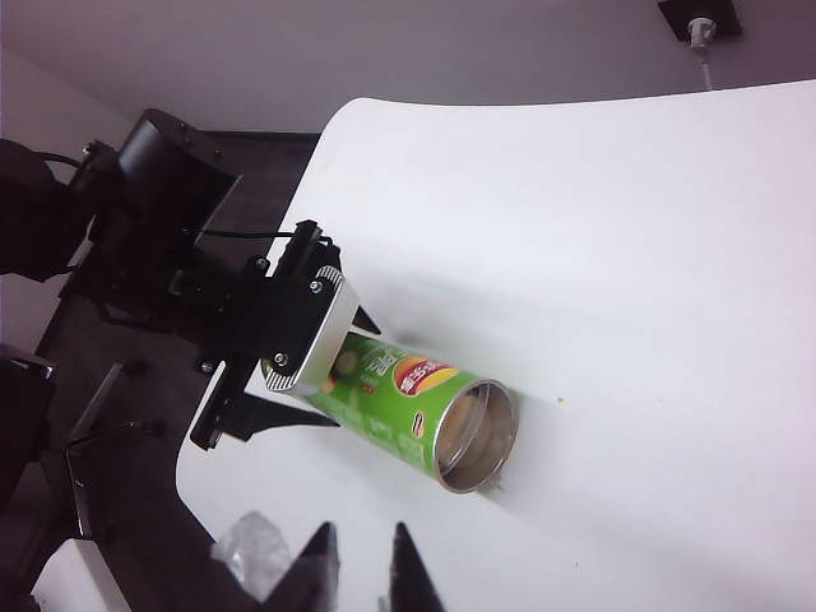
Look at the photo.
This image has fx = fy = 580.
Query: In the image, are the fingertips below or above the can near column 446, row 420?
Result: In the image, the fingertips are below the can near column 446, row 420.
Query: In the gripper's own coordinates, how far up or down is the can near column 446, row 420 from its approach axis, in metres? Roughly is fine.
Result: Move the gripper 0.15 metres down.
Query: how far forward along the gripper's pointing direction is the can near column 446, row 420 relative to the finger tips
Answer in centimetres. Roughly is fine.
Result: The can near column 446, row 420: 18 centimetres.
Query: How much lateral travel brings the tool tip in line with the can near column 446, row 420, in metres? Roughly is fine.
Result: That's 0.02 metres right.
